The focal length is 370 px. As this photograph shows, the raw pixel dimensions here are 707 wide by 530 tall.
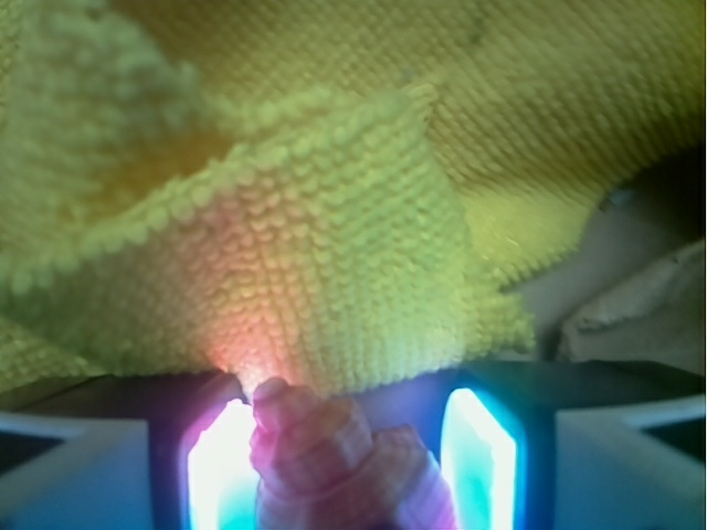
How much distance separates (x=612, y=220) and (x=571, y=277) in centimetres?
1.7

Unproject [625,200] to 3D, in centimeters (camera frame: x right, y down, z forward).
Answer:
(6.6, -1.6, 7.8)

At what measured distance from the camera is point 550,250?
7.2 cm

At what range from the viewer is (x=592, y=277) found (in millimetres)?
75

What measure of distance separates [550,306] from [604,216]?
0.97 inches

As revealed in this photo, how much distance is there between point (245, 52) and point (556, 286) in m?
0.074

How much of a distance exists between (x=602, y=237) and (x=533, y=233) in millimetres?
19

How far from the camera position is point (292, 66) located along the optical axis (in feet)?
0.198

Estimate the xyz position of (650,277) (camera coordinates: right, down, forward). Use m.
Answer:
(0.069, 0.002, 0.074)

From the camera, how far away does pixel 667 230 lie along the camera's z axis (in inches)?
3.06

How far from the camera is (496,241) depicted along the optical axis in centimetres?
7.2

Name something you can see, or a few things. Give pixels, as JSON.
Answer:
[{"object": "shell", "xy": [330, 464]}, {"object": "cloth", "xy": [330, 265]}]

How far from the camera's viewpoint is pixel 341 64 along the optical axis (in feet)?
0.198

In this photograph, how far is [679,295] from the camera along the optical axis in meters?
0.075

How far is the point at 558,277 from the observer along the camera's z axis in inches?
2.94
